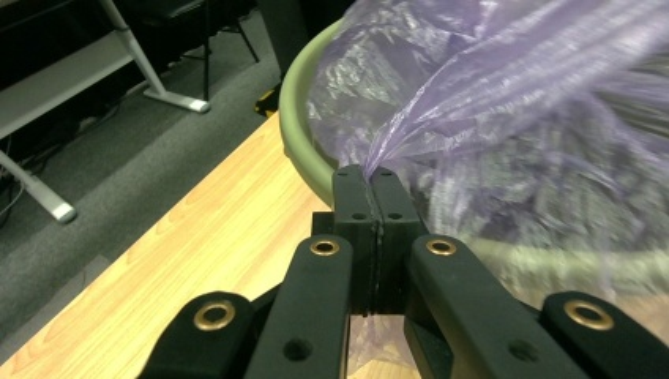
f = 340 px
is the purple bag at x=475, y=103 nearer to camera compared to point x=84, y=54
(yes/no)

Yes.

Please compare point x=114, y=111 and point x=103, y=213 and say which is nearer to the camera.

Point x=103, y=213.

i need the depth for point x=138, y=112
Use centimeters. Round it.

Around 184 centimetres.

